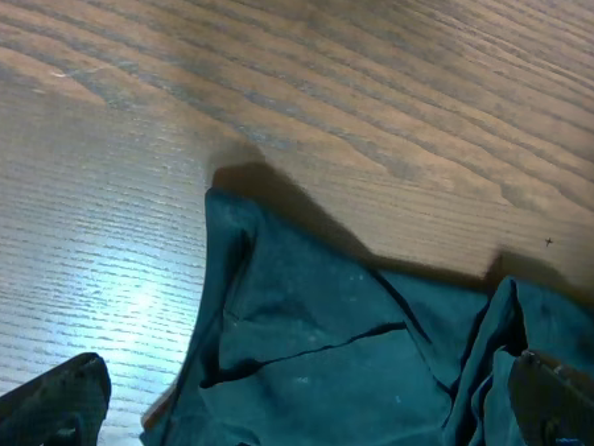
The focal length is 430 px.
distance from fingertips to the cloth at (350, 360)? 16.5 centimeters
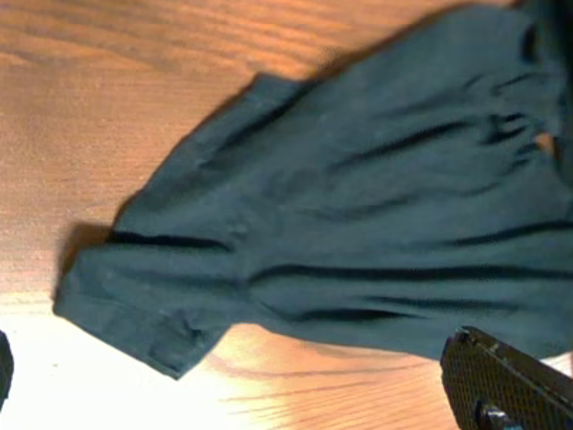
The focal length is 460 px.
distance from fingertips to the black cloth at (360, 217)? 34.2 centimeters
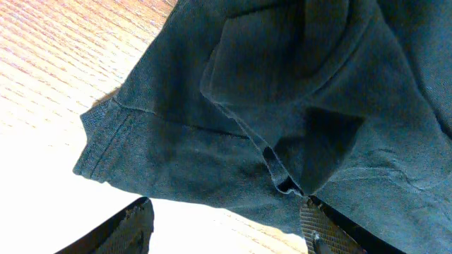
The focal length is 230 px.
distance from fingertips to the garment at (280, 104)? 5.5 centimeters
